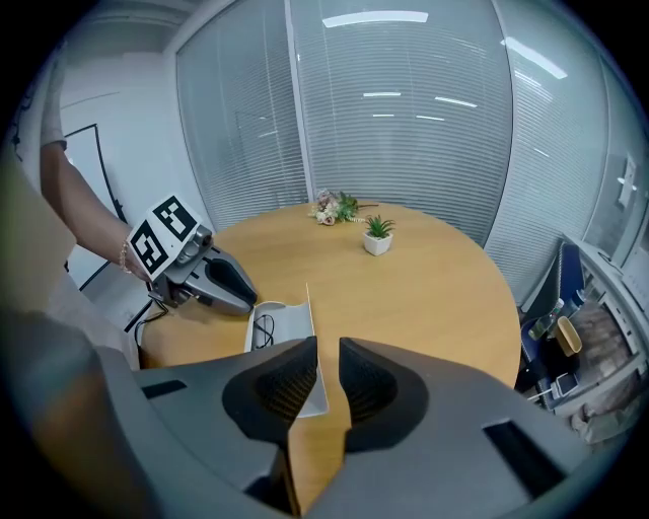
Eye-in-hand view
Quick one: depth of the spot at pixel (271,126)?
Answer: ~27.8 in.
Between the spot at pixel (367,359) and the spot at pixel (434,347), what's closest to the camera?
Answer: The spot at pixel (367,359).
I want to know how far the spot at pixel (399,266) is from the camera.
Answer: ~12.3 in.
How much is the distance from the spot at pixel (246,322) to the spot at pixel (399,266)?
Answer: ~12.4 in.
